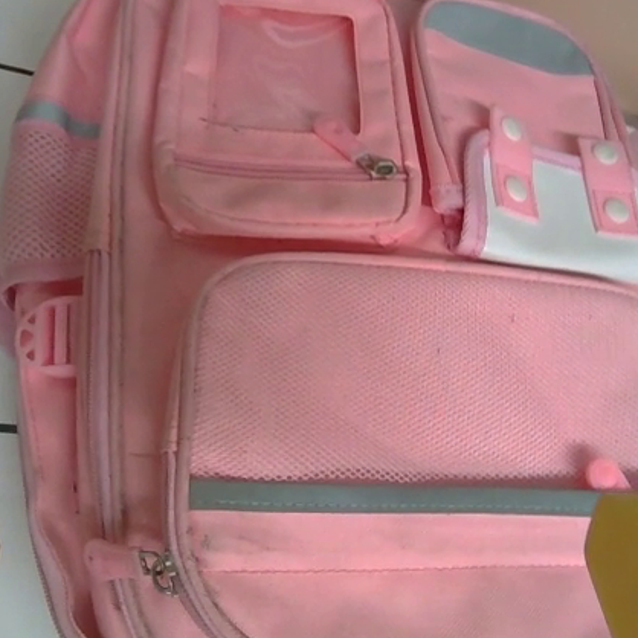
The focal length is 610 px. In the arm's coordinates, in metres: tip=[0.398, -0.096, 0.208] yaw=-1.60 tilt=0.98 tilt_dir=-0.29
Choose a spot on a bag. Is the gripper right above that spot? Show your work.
Bag: pixel (409, 374)
Spot straight below the gripper: (165, 561)
Error right in the picture ≈ 0.083 m
Error up in the picture ≈ 0.066 m
Picture right, in the arm's axes = (cos(yaw), sin(yaw)) = (cos(-1.60), sin(-1.60)) = (-0.029, -1.000)
Picture up, in the arm's axes = (-sin(yaw), cos(yaw)) = (1.000, -0.029)
Move = error right × picture right + error up × picture up = 0.083 × (-0.029, -1.000) + 0.066 × (1.000, -0.029) = (0.064, -0.085) m
Target = tip + move = (0.398, -0.096) + (0.064, -0.085) = (0.462, -0.181) m
Distance to move = √(0.064² + (-0.085)²) = 0.106 m
Lined up (within 0.02 m)? 0.106 ≥ 0.02, so no
